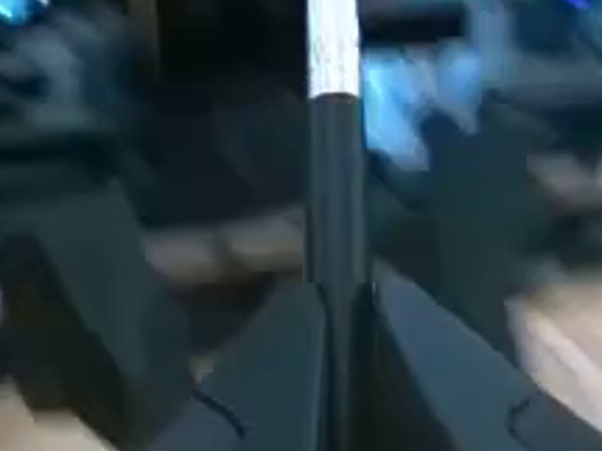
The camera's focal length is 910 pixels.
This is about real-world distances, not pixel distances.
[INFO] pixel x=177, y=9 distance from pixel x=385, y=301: 5.1 inches
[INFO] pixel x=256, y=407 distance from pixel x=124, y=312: 4.1 inches
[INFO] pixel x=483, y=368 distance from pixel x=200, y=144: 5.6 inches
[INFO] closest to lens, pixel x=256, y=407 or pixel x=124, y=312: pixel x=256, y=407
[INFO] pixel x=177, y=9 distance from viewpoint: 8.2 inches
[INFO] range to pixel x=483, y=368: 3.2 inches
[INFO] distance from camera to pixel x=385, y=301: 3.8 inches
